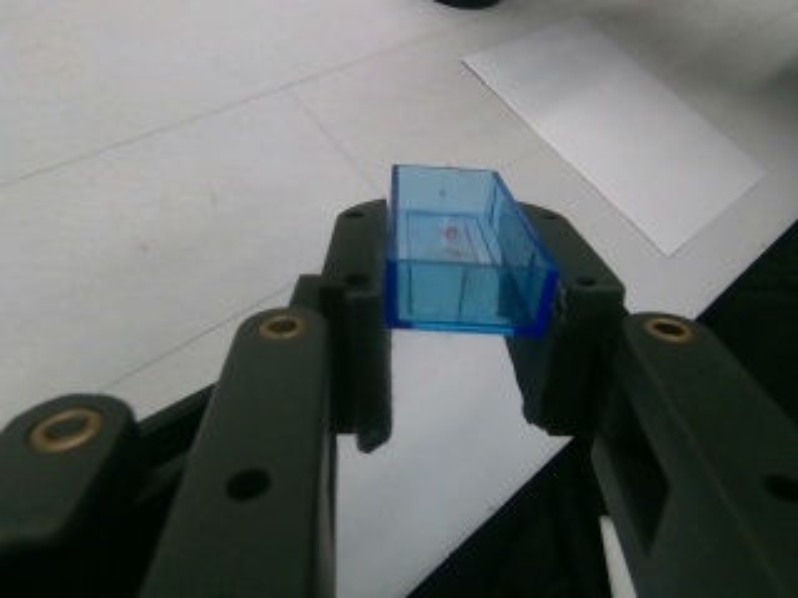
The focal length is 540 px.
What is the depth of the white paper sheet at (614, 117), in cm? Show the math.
True size ≈ 14.5 cm
Edges: (529, 36), (715, 213)
Size in pixels = √((715 − 529)² + (213 − 36)²) = 257 px
Depth = focal length × true size ÷ size in pixels = 540 × 14.5 ÷ 257 = 30.5 cm
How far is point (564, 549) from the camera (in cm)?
18.9
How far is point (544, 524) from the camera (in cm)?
18.9
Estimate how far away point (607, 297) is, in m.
0.086
